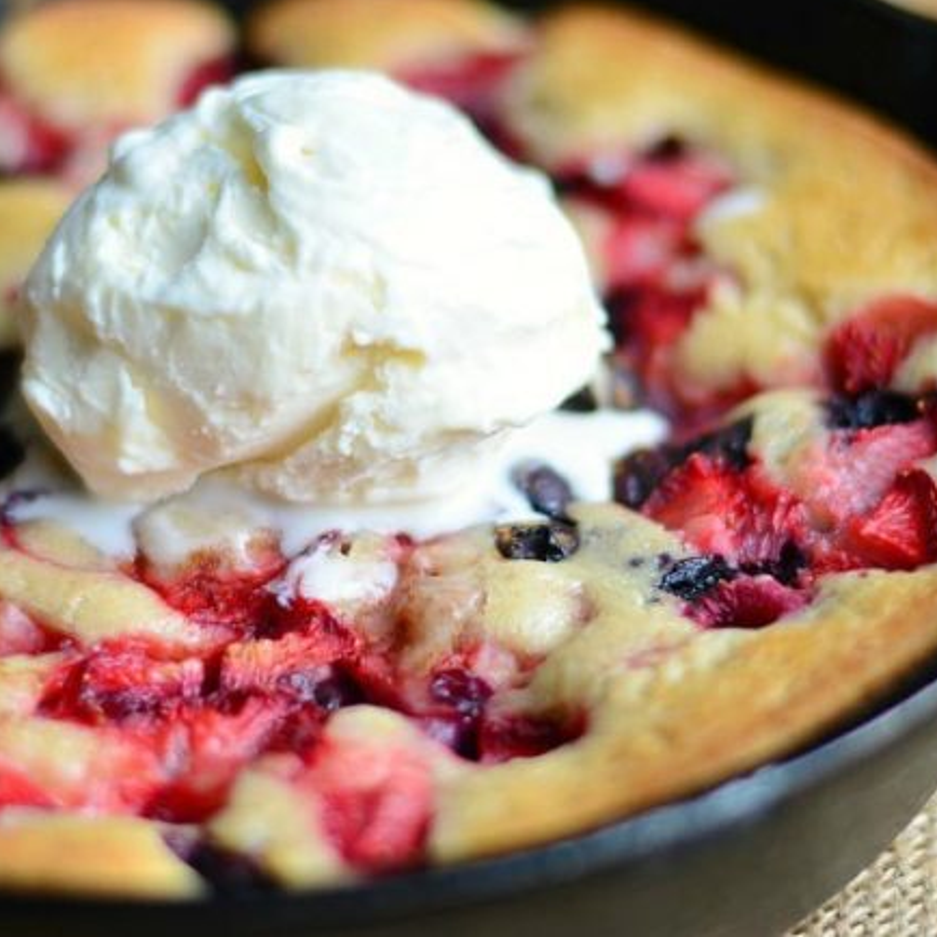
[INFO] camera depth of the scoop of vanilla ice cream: 30 cm
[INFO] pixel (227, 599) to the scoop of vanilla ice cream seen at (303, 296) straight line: 3 cm
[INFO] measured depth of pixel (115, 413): 30 cm
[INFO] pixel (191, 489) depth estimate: 31 cm
